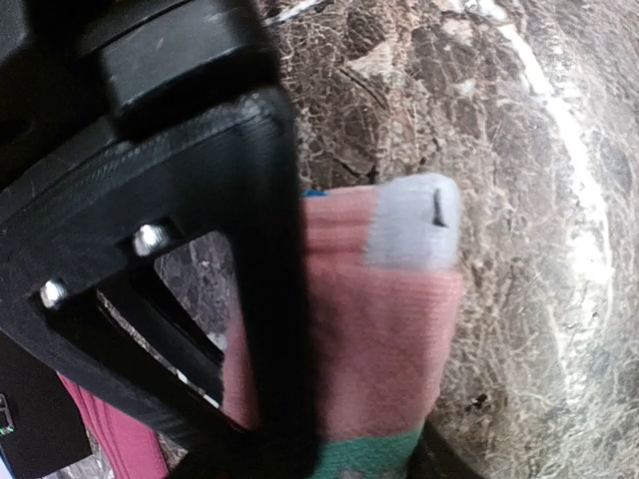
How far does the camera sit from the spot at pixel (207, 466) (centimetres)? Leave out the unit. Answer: 6.1
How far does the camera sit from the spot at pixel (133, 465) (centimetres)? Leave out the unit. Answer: 16.4
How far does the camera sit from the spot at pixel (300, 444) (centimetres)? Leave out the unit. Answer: 6.3
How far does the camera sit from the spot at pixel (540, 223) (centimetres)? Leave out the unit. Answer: 7.9
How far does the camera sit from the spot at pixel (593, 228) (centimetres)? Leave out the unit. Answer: 7.1
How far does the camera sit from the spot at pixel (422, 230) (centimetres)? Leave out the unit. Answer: 5.9
